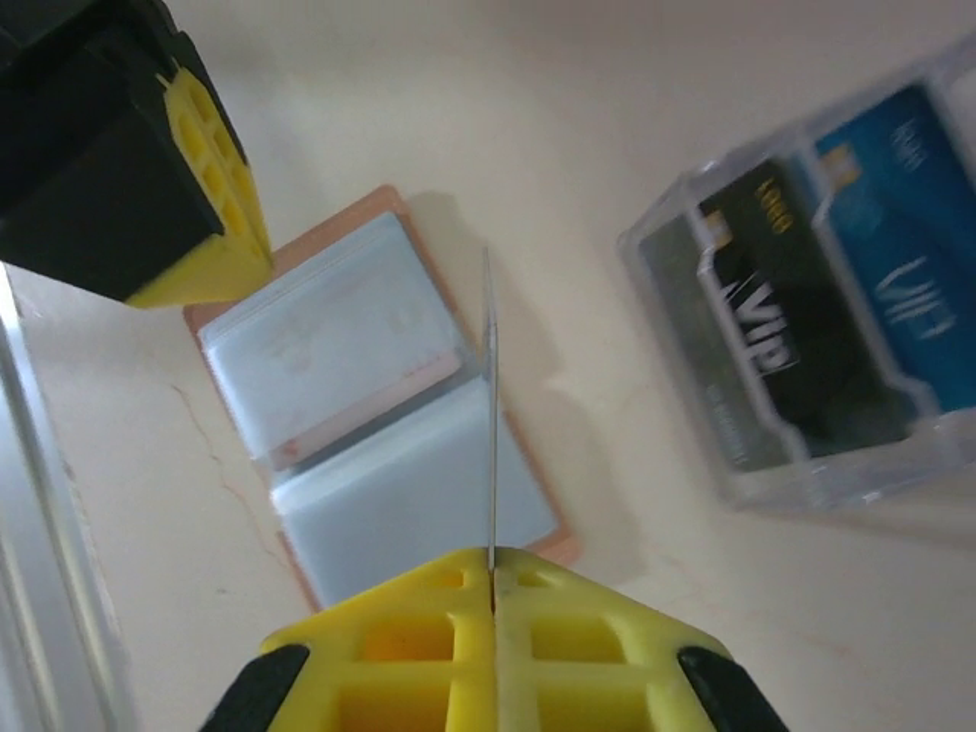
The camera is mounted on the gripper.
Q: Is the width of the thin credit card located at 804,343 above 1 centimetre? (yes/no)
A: yes
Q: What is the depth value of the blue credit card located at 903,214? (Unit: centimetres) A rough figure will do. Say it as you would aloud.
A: sixteen centimetres
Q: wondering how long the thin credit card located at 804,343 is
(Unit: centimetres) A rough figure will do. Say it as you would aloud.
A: eight centimetres
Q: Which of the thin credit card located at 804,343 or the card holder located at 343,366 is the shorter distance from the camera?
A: the thin credit card
